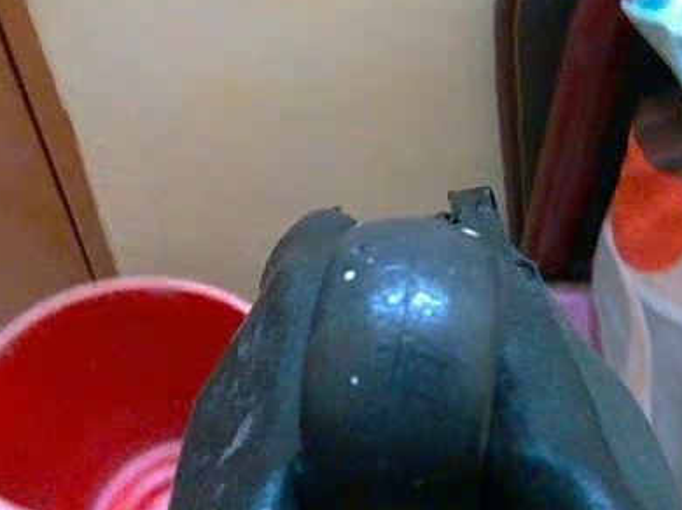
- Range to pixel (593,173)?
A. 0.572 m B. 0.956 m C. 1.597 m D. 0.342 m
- A
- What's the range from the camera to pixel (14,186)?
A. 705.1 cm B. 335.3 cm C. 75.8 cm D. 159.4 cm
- C
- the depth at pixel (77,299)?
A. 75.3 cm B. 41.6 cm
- A
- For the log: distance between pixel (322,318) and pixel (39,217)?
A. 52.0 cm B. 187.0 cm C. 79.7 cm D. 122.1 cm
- C
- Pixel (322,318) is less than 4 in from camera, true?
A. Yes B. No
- A
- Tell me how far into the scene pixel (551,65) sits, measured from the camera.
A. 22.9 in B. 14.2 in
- A
